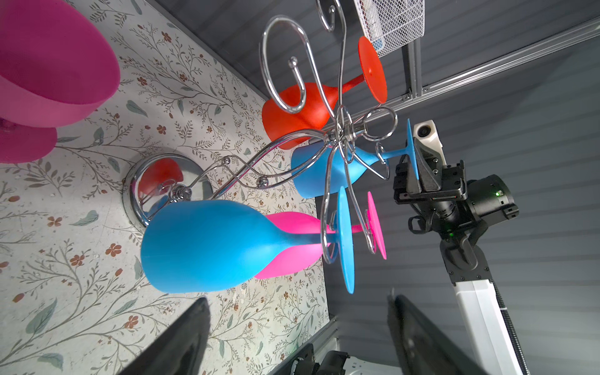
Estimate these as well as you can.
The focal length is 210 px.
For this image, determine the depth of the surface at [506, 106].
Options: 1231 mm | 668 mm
668 mm
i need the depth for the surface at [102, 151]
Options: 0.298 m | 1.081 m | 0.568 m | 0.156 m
0.298 m
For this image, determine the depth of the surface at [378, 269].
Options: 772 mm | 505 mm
772 mm
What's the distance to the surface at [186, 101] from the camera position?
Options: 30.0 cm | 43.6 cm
43.6 cm
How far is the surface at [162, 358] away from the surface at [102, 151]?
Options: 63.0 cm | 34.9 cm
34.9 cm
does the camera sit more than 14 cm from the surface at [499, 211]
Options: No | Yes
Yes
